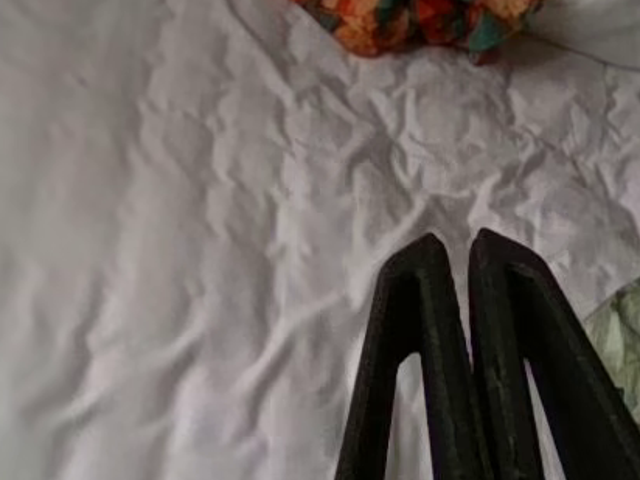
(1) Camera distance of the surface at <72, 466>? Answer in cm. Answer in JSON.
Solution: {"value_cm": 64.9}
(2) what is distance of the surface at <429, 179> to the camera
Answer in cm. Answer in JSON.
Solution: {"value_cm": 95.6}
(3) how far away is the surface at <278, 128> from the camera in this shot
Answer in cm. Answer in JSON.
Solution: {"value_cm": 93.4}
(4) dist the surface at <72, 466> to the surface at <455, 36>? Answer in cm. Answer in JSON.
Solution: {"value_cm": 64.1}
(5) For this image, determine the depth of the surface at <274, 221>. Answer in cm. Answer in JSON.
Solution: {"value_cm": 85.4}
